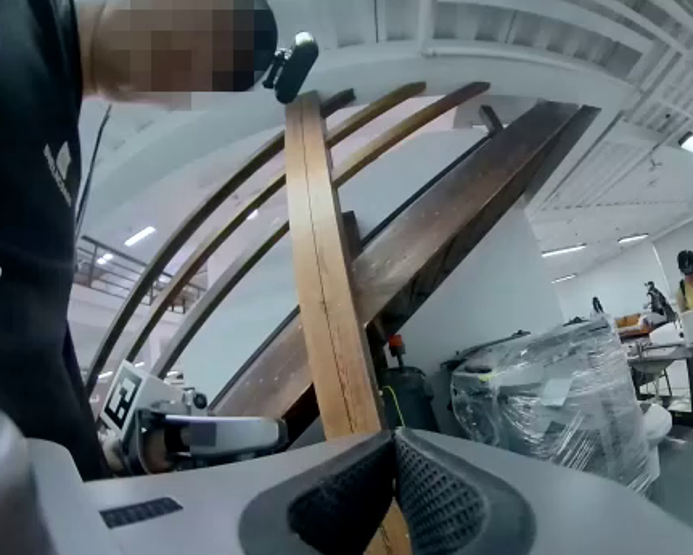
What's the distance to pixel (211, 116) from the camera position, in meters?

1.051 meters

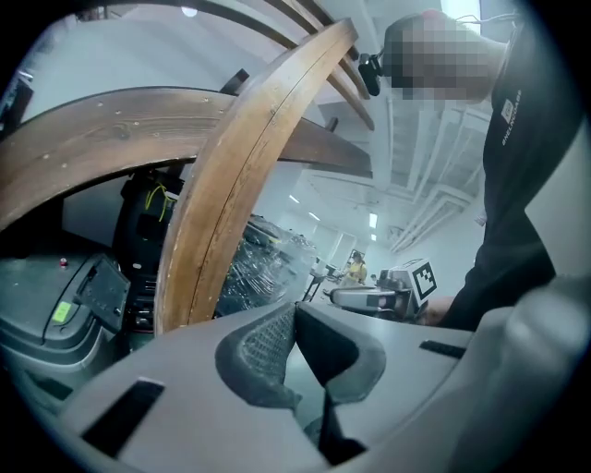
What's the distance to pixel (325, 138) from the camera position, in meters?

0.733 meters

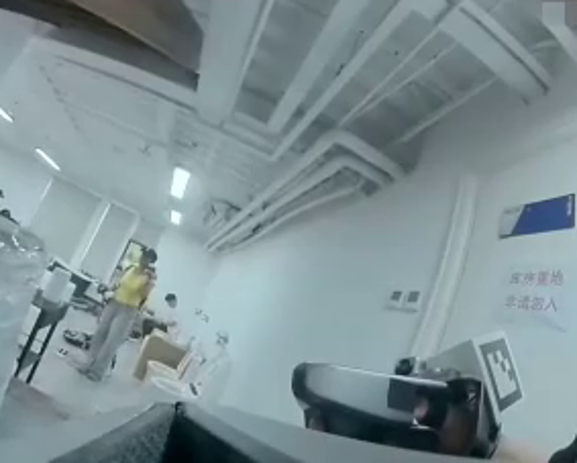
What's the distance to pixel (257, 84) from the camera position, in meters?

2.241 meters

